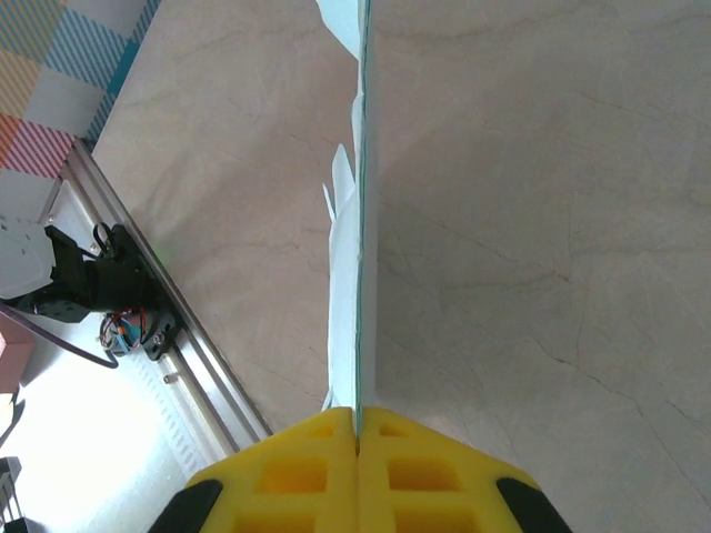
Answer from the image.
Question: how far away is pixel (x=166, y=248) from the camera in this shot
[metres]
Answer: 0.54

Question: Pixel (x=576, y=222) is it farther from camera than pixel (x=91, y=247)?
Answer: Nope

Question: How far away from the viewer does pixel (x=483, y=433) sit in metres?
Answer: 0.31

